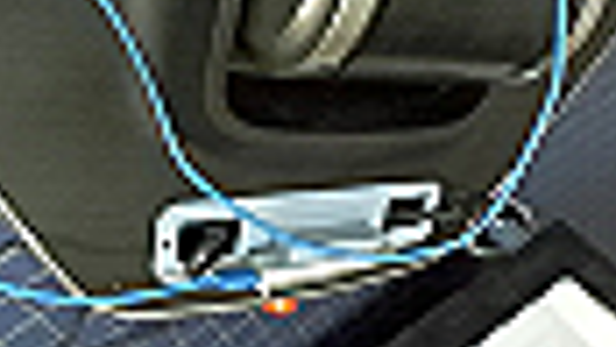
Q1. For pixel 449,116 and pixel 123,159, whose distance to the camera is larger?
(A) pixel 123,159 (B) pixel 449,116
A1. B

Q2. Between pixel 286,251 and pixel 208,109, which is at greater depth?
(A) pixel 286,251 (B) pixel 208,109
A2. A

Q3. Report the point-to-point distance between pixel 286,251 and pixel 208,109.
(A) 7.5 cm (B) 4.7 cm (C) 12.1 cm (D) 19.5 cm
A3. C

Q4. Going by depth from the camera, is pixel 456,279 the nearer one relative to pixel 109,60?
(A) Yes (B) No
A4. B

Q5. How far away from the viewer does pixel 322,322 sit?
(A) 110.5 cm (B) 74.4 cm
A5. A

